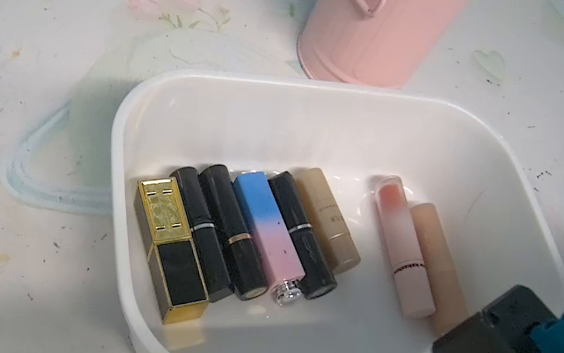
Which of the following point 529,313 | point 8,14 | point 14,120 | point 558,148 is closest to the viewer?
point 529,313

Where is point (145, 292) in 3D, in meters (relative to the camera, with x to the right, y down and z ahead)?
(-0.078, 0.061, 0.247)

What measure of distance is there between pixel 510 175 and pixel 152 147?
0.22 metres

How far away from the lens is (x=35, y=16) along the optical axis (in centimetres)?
32.9

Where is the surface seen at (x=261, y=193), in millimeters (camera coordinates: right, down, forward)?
(-14, 12, 296)

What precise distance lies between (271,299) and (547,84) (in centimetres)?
37.8

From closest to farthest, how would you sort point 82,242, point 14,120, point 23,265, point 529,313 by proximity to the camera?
point 529,313 → point 23,265 → point 82,242 → point 14,120

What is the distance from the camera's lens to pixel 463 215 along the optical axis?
34.4 centimetres

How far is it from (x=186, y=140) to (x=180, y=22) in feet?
0.41

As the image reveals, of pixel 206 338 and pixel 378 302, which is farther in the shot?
pixel 378 302

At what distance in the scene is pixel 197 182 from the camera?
283mm

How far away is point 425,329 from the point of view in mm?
310

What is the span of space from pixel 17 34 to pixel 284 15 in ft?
0.71

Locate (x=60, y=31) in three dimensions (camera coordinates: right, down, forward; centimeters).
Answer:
(-15.8, -9.4, 33.0)

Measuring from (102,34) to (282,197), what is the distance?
0.570 feet

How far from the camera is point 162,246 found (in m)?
0.24

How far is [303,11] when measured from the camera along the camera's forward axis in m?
0.44

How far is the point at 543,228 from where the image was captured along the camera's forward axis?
0.986 feet

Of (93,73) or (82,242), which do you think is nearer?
(82,242)

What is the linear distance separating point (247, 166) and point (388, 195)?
10.2cm

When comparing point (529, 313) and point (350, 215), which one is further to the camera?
point (350, 215)

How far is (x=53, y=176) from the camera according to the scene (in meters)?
0.27

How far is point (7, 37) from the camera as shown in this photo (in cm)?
31.0
